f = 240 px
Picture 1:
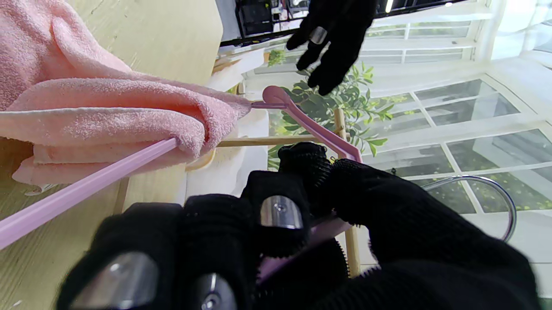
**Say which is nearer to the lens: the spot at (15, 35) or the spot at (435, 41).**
spot at (15, 35)

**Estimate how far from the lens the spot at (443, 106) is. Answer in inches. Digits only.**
23.1

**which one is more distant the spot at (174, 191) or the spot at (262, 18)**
spot at (262, 18)

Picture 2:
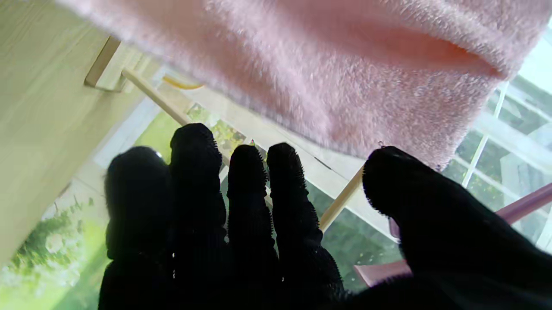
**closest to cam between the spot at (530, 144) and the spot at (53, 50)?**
spot at (53, 50)

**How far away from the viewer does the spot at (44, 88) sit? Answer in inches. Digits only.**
9.9

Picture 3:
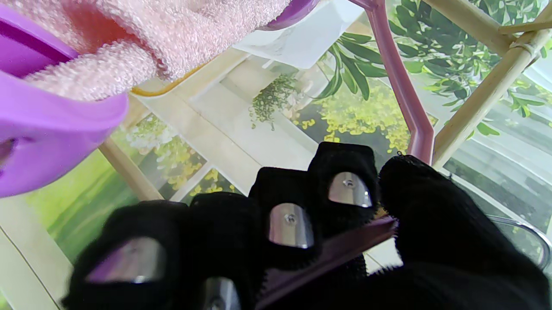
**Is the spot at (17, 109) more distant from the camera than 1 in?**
Yes.

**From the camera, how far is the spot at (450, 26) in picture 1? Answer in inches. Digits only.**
28.8

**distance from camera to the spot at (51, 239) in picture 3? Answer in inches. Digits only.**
12.2

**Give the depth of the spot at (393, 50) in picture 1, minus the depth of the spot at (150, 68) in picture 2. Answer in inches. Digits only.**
13.4

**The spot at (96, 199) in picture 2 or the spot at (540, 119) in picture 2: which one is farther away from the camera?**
spot at (540, 119) in picture 2

